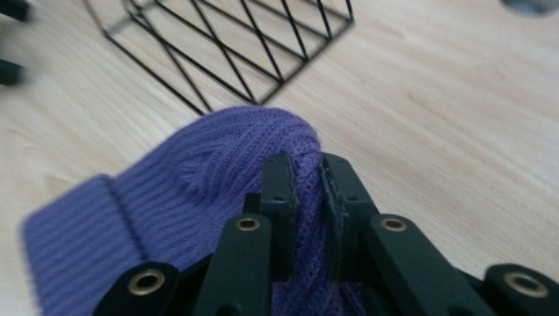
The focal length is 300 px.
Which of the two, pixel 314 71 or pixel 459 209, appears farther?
pixel 314 71

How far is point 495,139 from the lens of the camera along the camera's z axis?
20.2cm

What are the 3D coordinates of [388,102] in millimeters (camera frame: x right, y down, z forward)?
(84, -43, 225)

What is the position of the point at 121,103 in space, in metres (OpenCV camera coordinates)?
(-0.137, -0.047, 0.254)

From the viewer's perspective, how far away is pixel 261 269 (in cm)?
5.6

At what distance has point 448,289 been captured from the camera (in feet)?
0.17

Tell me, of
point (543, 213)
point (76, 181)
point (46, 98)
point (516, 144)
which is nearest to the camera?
point (543, 213)

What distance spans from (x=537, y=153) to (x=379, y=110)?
0.11 meters

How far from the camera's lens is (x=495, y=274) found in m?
0.06

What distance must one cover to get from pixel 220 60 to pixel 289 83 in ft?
0.23

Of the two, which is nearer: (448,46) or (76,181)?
(76,181)

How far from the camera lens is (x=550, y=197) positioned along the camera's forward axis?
0.594 ft

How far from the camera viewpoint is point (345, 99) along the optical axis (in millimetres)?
231

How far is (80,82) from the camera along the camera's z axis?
0.893ft

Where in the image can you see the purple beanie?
(215, 172)

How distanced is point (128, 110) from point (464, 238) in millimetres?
266

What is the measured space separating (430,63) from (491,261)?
15.3 cm

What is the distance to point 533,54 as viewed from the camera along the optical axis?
9.11 inches
